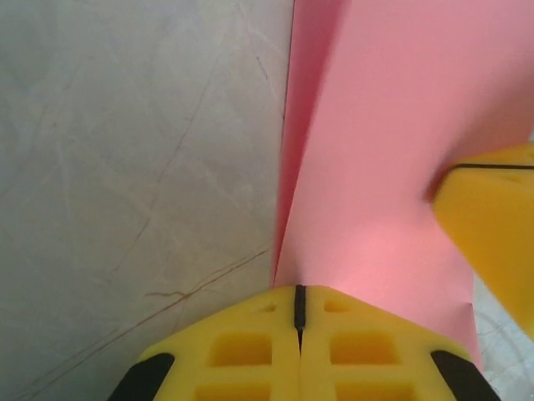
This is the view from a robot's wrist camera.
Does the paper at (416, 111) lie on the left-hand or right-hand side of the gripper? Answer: right
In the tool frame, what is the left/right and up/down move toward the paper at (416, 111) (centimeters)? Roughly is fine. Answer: 3 cm to the right / 4 cm up
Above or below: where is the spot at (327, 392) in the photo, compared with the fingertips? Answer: below
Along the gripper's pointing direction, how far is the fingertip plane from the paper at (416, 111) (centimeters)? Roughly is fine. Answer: about 3 cm
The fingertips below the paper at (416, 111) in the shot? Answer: yes
